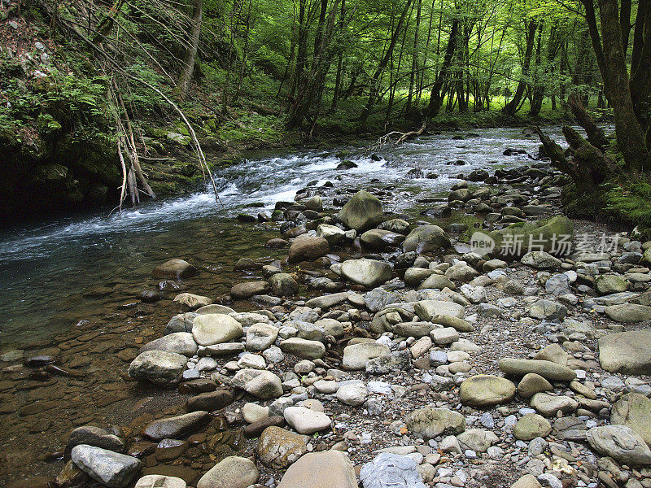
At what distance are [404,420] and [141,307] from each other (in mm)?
3445

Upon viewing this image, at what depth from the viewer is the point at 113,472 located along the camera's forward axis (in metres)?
2.16

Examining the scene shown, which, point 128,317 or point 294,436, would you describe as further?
point 128,317

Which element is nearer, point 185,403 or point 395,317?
point 185,403

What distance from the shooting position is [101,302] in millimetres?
4637

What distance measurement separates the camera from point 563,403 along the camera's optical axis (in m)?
2.24

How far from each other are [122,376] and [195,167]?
859 cm

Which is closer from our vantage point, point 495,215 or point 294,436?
point 294,436

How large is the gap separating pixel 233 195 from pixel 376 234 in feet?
17.9

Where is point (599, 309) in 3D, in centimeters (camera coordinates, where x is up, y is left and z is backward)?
(-61, -253, -345)

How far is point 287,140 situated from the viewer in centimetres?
1642

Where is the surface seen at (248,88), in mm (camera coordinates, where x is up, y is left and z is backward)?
(8281, 4087, -19812)

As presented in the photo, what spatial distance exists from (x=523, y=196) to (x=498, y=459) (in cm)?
748

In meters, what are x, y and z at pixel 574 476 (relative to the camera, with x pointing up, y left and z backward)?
(-1.15, -1.23, -1.84)

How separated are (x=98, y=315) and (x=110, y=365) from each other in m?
1.14

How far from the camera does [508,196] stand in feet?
27.3

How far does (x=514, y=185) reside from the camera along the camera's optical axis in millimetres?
9602

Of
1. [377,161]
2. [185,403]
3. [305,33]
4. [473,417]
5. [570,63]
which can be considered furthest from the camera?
[570,63]

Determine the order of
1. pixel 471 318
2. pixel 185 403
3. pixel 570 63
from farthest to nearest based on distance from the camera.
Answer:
pixel 570 63, pixel 471 318, pixel 185 403

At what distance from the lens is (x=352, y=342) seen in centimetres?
359

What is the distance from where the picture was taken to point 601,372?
2572mm

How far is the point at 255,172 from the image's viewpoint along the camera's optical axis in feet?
38.6

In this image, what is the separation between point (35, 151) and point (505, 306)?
7.78 metres
